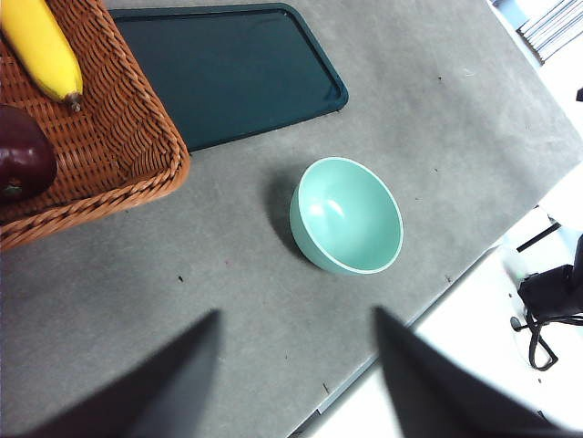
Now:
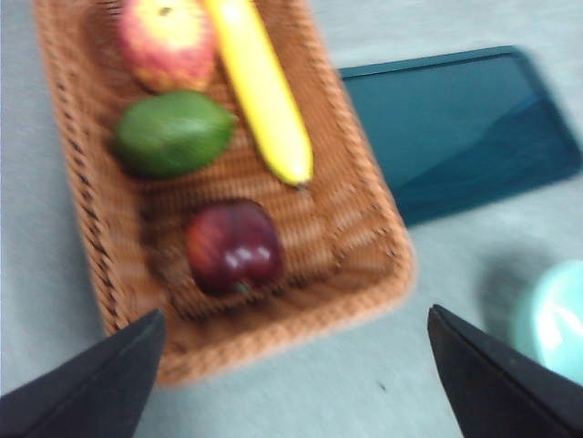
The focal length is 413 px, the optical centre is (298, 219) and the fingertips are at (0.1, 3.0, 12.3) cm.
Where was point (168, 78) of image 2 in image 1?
out of view
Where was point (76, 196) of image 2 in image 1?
out of view
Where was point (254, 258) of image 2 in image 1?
[18, 156]
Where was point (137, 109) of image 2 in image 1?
out of view
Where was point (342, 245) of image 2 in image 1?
[125, 157]
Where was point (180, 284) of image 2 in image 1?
out of view
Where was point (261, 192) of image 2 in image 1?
[35, 115]
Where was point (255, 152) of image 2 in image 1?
[26, 77]
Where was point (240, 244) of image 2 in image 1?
[0, 143]
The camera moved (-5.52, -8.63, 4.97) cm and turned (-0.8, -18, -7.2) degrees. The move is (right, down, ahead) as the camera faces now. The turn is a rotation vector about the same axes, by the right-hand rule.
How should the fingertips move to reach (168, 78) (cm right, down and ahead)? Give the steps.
Match in image 1: out of view, so can't triangulate
Depth ≈ 29.0 cm
Right of the camera = (x - centre x) * depth / focal length = (168 - 298) * 29.0 / 413 = -9.1 cm
Down from the camera = (y - centre y) * depth / focal length = (78 - 219) * 29.0 / 413 = -9.9 cm
Offset = (right, down, depth) - fingertips = (-9.1, -9.9, 29.0) - (0.1, 3.0, 12.3) = (-9.2, -12.9, 16.7) cm
If I closed now, would that point be between the fingertips? no
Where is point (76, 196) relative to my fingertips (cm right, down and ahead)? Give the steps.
Match in image 1: out of view, so can't triangulate
Depth ≈ 24.6 cm
Right of the camera = (x - centre x) * depth / focal length = (76 - 298) * 24.6 / 413 = -13.2 cm
Down from the camera = (y - centre y) * depth / focal length = (196 - 219) * 24.6 / 413 = -1.4 cm
Offset = (right, down, depth) - fingertips = (-13.2, -1.4, 24.6) - (0.1, 3.0, 12.3) = (-13.3, -4.4, 12.3) cm
If I closed now, would that point be between the fingertips? no
